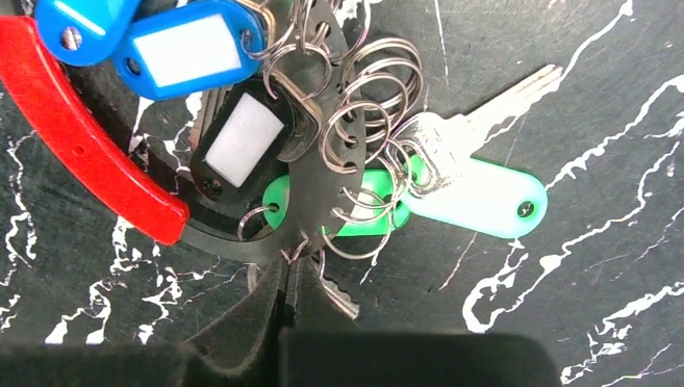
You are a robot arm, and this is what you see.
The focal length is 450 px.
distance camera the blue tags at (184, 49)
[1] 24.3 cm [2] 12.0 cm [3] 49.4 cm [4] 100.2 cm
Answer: 2
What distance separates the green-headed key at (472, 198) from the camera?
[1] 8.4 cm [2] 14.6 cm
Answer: 2
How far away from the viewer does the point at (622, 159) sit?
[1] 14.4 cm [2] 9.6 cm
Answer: 1
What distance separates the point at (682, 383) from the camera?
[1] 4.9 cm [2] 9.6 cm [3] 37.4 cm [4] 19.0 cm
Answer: 4
